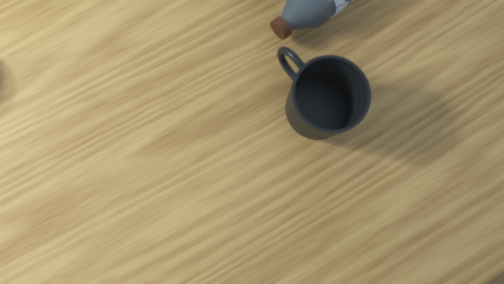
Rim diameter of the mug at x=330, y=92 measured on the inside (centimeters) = 9.1 cm
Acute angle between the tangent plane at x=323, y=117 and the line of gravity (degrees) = 90°
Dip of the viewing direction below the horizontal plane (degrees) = 79°
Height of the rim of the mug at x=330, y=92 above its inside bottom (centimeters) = 7.9 cm
